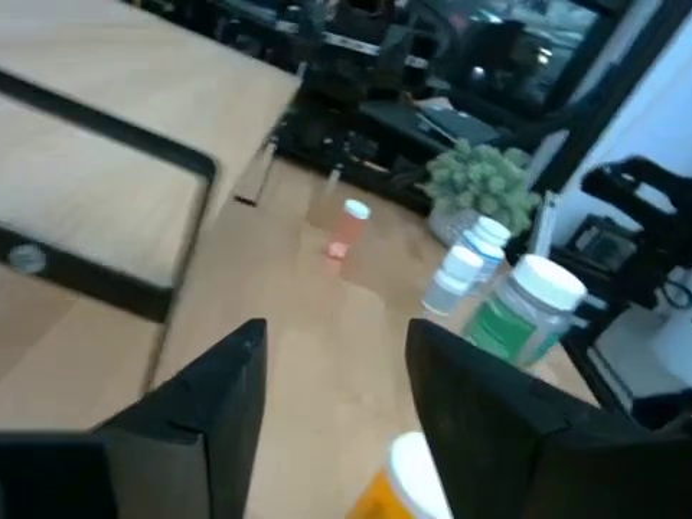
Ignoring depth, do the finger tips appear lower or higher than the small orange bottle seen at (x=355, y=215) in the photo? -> lower
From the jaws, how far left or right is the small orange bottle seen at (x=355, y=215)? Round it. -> 5 cm to the right
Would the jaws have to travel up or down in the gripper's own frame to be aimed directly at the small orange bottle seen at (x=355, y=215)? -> down
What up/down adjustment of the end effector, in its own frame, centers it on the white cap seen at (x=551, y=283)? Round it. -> 8 cm down
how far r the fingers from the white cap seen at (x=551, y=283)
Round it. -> 30 cm
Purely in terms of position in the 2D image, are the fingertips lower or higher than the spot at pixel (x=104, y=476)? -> higher
